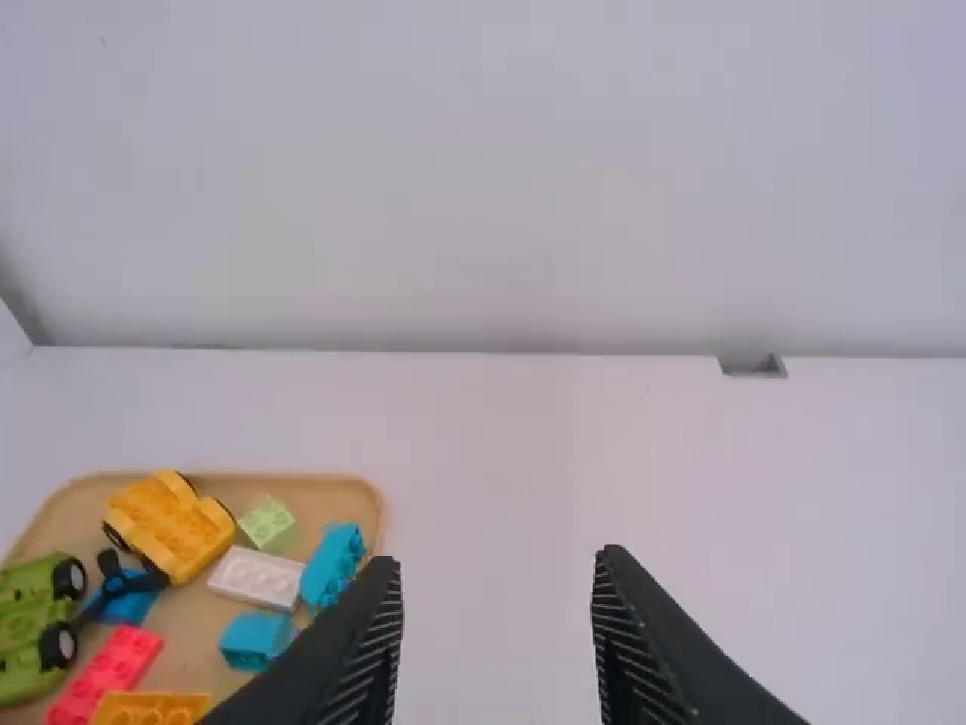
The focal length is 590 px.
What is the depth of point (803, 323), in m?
0.61
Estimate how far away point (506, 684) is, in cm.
37.0
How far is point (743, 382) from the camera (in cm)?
58.2
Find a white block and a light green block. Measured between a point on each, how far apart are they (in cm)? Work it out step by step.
White block: at (258, 577), depth ≈ 40.7 cm
Light green block: at (267, 523), depth ≈ 43.3 cm
Gap in the image plane ≈ 3.1 cm
Depth gap = 43.3 − 40.7 = 2.6 cm
Straight-line distance = √(gap in the image plane² + depth gap²) = √(3.1² + 2.6²) = 4.0 cm
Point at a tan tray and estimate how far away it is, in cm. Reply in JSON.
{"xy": [310, 493], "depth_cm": 47.4}
